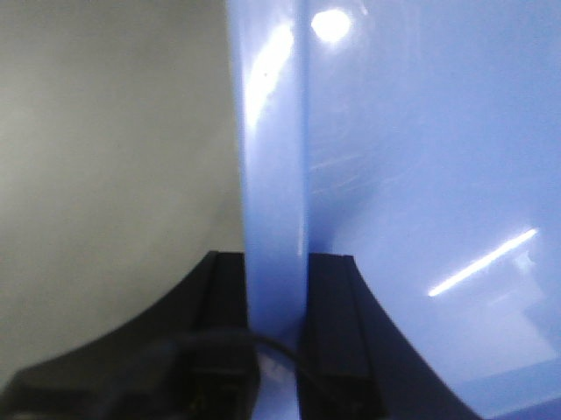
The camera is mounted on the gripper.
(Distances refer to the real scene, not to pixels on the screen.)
Please give distance of point (434, 18) from point (388, 231).
=> Approx. 6.9 centimeters
Please give distance of point (529, 331) from point (364, 389).
=> Approx. 15.2 centimeters
Please give distance of point (384, 177) from point (533, 297).
=> Approx. 9.2 centimeters
Which of the two, point (323, 132) or point (533, 297), is further from the camera?
=> Point (533, 297)
Is point (529, 331) in front of point (384, 177), as seen from the camera? Return a boolean.
=> False
I want the one farther from the camera, point (388, 231) or point (364, 389).
=> Point (388, 231)
Please report the distance between the lens and point (434, 18).
=> Approx. 12.8 centimeters
